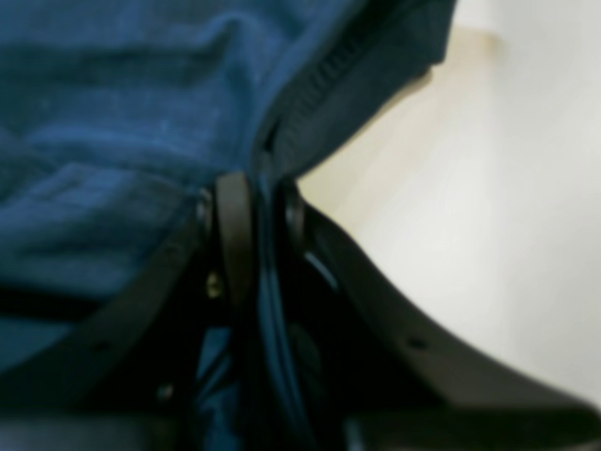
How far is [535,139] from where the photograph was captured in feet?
0.364

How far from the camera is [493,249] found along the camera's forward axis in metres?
0.105

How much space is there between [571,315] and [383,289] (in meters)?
0.070

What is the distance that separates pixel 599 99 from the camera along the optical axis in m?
0.114

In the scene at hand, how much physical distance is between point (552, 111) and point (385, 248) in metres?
0.067

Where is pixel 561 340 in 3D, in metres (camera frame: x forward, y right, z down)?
(0.104, 0.072, 0.032)

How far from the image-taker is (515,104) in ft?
0.367

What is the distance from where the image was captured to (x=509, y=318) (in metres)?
0.103

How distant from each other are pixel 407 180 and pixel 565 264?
0.165 ft

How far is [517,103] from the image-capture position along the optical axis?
4.41 inches

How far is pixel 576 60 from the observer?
0.379 ft

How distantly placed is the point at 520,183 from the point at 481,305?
0.125ft

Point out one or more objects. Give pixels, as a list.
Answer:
- T-shirt (49, 156)

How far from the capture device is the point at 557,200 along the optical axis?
10.9 cm

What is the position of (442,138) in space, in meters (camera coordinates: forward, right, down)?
(0.109, 0.042, -0.026)
